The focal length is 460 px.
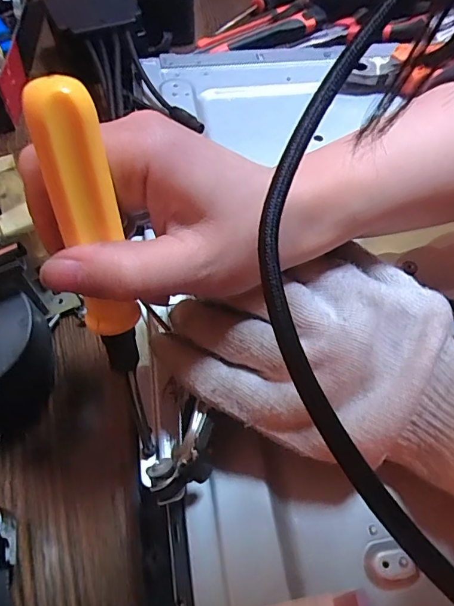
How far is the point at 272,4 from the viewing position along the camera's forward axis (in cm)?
48.4

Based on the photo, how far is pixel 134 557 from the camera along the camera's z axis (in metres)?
0.214

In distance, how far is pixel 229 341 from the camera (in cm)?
19.4

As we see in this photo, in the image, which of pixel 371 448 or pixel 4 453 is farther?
pixel 4 453

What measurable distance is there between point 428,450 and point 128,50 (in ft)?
1.239

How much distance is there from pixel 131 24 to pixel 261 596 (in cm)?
42.0

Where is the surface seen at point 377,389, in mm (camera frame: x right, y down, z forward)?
(66, 38, 199)

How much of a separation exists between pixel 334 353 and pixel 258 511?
83 mm

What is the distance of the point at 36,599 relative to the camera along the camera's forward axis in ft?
0.685

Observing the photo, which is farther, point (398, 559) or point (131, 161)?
point (398, 559)

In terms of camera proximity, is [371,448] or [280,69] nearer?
[371,448]

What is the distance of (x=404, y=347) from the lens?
0.662 ft

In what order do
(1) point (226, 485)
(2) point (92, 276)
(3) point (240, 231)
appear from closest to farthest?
(2) point (92, 276), (3) point (240, 231), (1) point (226, 485)

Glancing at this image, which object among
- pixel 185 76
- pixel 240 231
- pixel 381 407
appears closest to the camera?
pixel 240 231

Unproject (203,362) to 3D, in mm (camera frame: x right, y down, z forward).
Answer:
(-10, 26, 198)

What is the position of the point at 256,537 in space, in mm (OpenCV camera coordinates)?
(13, 106, 204)

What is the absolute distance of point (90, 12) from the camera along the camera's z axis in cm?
38.1

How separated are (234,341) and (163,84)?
28.1cm

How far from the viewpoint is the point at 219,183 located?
6.19 inches

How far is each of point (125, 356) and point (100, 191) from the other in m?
0.069

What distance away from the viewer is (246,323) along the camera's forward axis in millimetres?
194

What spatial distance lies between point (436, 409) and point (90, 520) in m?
0.174

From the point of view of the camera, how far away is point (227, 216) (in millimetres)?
157
